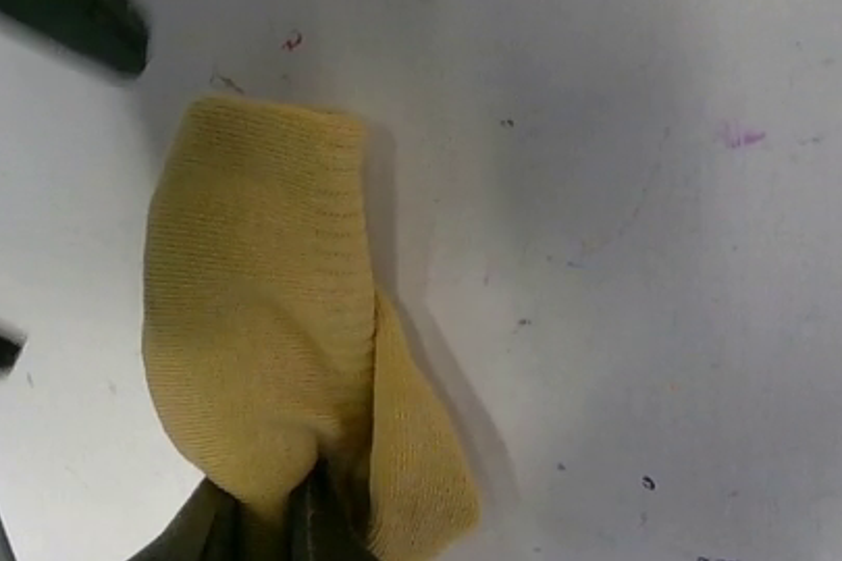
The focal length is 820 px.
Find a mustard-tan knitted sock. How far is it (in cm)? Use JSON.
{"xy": [279, 366], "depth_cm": 12.0}
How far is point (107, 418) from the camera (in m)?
0.185
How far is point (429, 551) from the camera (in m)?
0.131
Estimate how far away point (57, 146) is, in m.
0.160
